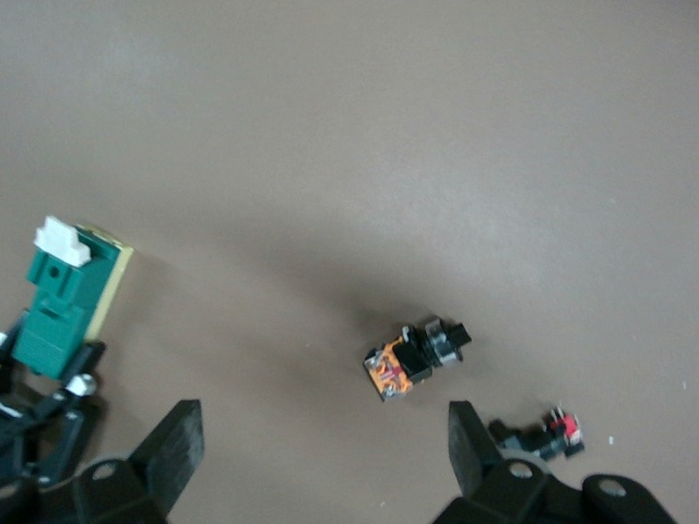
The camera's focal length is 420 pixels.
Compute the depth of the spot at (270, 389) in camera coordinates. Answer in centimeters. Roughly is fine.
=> The spot at (270, 389) sits about 35 cm away.
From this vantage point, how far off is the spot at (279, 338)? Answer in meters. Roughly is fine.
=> It's roughly 0.34 m from the lens.
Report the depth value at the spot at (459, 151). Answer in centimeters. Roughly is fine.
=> About 32 cm from the camera.
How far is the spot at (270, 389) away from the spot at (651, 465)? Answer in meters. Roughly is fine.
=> Around 0.30 m, point to point.
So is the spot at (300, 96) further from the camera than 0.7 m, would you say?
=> Nope.
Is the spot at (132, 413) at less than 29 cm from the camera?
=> Nope.
